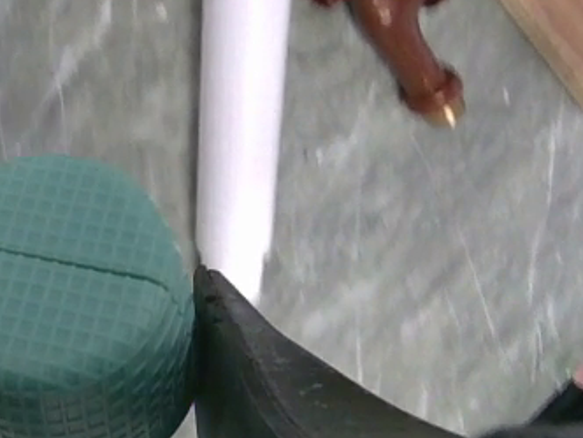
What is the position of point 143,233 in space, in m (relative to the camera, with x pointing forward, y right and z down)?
(0.109, -0.022, 0.002)

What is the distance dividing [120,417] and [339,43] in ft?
0.911

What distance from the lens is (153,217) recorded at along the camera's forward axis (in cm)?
11.1

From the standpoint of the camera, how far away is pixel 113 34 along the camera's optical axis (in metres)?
0.281

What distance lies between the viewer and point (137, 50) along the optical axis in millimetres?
290

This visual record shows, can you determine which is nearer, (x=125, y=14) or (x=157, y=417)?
(x=157, y=417)

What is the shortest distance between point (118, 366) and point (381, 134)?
302 millimetres

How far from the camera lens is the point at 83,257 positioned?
0.345 ft

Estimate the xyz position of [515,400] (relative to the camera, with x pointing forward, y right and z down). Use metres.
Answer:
(0.519, 0.134, 0.112)

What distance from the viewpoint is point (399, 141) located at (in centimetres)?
39.9

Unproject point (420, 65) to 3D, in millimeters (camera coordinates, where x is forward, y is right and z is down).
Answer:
(366, 56, -70)

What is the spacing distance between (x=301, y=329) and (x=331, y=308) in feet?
0.066

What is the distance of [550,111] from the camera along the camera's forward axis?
0.475 metres

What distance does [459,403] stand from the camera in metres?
0.482

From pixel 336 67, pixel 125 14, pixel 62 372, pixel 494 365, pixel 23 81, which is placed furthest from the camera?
pixel 494 365

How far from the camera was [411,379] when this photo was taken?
44.8cm

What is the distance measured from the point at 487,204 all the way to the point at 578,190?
0.284 ft

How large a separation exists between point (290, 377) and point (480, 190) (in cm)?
37.2

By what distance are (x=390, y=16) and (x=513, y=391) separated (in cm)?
27.3

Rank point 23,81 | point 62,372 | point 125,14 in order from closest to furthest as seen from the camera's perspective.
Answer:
point 62,372
point 23,81
point 125,14

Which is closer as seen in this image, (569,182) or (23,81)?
(23,81)

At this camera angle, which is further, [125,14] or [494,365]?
[494,365]

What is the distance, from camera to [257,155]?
0.998ft
